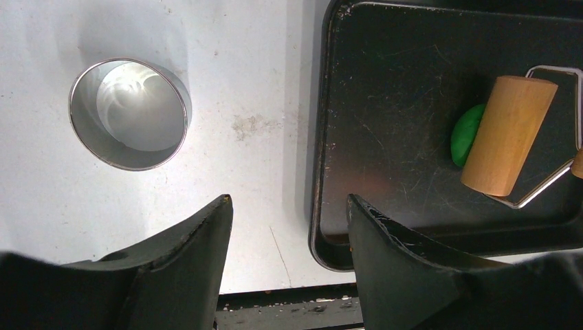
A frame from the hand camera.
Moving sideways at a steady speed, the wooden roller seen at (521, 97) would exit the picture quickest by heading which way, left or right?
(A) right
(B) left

(A)

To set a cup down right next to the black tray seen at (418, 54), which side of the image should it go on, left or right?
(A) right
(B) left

(A)

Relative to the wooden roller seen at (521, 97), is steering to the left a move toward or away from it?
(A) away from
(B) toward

(A)

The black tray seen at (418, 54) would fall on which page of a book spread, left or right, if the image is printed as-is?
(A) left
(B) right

(B)

